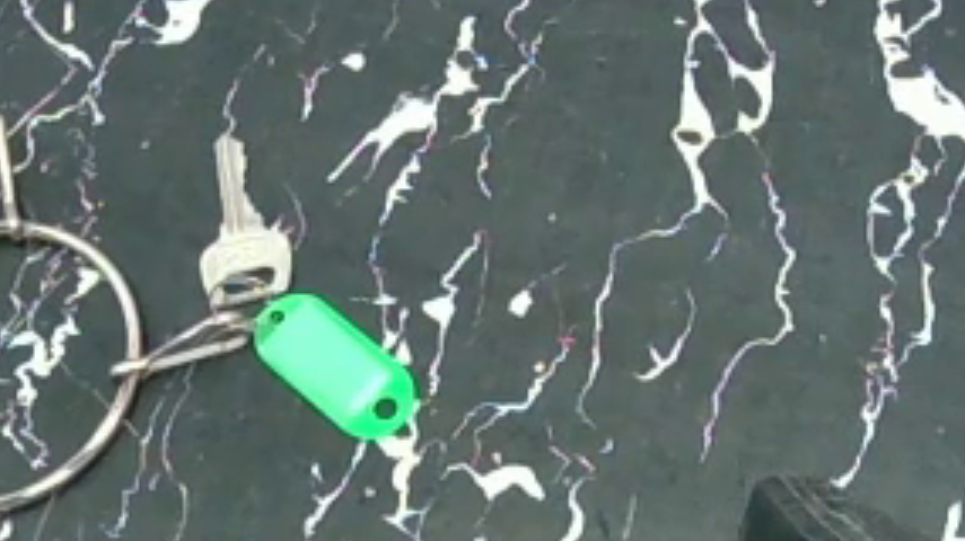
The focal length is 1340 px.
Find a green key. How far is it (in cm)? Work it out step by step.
Position in the image: (309, 343)
Endpoints: (308, 397), (362, 332)
Apparent size = sqrt((362 - 308)**2 + (397 - 332)**2) = 85 px
True size ~ 2.2 cm
Distance = focal length * true size / apparent size = 1340 * 2.2 / 85 = 34.7 cm
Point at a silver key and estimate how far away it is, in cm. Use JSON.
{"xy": [252, 258], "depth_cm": 35.7}
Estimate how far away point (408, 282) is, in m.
0.350
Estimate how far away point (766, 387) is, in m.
0.327
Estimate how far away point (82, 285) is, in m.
0.362
